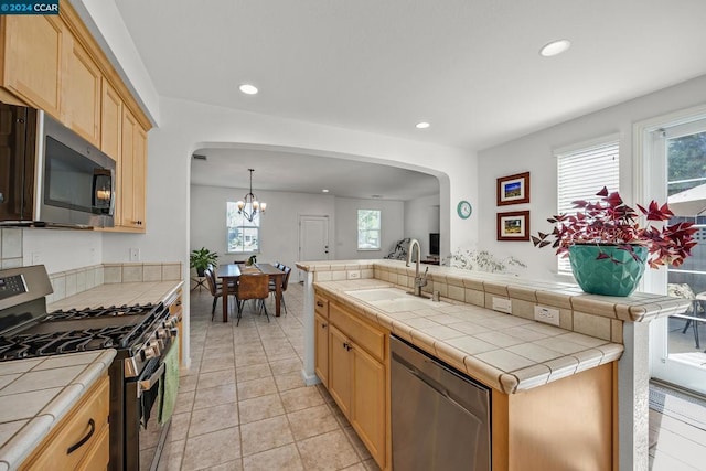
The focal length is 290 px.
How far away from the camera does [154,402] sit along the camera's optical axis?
4.46 feet

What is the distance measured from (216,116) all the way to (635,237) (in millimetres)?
3201

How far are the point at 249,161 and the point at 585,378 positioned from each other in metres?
4.85

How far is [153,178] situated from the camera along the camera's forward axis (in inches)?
103

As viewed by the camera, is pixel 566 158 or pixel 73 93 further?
pixel 566 158

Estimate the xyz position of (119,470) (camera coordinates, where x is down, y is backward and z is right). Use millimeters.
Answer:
(873, -1083, -867)

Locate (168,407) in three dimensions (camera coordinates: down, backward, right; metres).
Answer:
(0.90, -1.52, -0.96)

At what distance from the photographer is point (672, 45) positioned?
1933 millimetres

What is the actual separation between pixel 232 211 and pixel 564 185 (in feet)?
22.5

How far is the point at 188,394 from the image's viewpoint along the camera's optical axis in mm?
2375

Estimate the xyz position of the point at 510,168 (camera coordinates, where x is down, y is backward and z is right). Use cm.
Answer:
(-90, -389, 210)

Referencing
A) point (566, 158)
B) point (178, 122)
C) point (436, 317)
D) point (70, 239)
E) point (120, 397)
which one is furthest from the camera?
point (566, 158)

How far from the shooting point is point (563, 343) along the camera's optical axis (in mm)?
1079

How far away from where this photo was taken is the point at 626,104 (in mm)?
2725

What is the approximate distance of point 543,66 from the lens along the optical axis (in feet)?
7.18

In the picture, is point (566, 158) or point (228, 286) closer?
point (566, 158)

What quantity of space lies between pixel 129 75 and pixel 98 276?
5.27ft

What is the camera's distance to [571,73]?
2271 millimetres

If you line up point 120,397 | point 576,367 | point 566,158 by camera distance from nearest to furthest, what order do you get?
point 576,367 → point 120,397 → point 566,158

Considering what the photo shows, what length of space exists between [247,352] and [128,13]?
304 centimetres

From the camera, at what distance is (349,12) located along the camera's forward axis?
5.50ft

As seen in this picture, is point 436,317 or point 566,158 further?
point 566,158

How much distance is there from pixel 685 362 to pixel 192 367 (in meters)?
4.39
